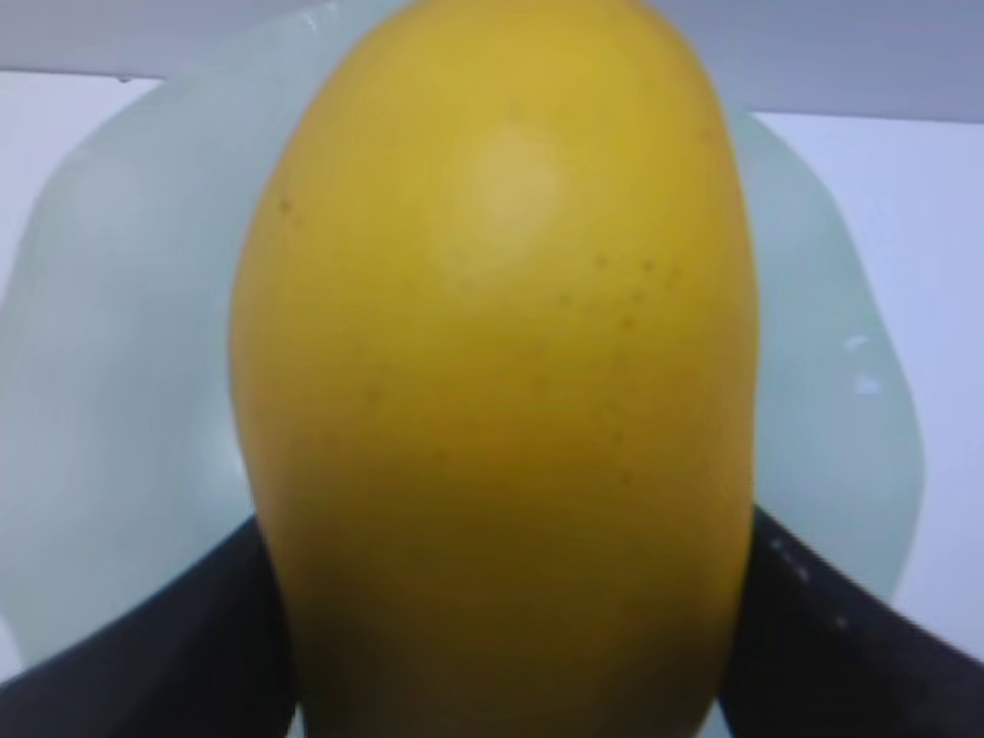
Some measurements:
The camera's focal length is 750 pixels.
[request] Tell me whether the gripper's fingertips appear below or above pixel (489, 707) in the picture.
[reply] Above
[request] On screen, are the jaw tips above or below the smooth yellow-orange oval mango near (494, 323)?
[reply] Below
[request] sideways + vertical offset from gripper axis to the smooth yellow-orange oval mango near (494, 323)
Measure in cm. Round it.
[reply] 0cm left / 5cm up
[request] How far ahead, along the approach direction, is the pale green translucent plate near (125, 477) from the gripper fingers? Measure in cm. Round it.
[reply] Approx. 5cm
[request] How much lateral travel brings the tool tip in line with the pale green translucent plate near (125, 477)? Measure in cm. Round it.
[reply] 9cm left
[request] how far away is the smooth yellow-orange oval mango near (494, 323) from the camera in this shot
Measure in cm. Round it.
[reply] Approx. 7cm
